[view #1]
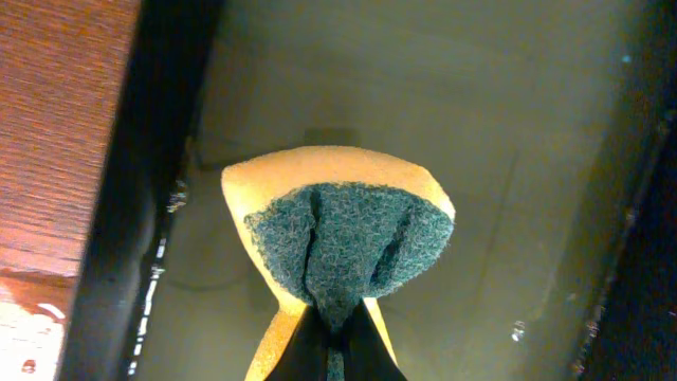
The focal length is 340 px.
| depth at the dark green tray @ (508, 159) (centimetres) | 13.5 |
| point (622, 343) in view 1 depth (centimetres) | 13.0 |
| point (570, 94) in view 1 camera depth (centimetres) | 13.4 |
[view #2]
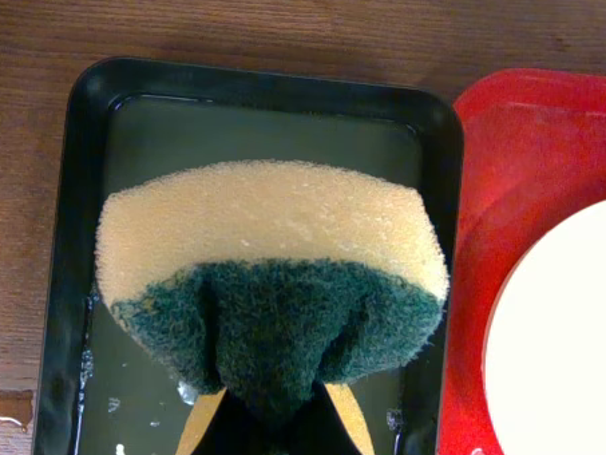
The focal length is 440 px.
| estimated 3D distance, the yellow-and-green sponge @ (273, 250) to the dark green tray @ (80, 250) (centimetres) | 19.4 |
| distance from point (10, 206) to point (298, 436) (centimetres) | 24.0 |
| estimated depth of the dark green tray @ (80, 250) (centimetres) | 21.7 |
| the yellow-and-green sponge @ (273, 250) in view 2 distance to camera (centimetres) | 5.7 |
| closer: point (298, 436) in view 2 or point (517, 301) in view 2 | point (298, 436) in view 2 |
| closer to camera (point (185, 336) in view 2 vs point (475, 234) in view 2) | point (185, 336) in view 2 |
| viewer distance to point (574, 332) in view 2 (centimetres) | 25.5 |
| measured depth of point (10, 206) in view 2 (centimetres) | 23.3 |
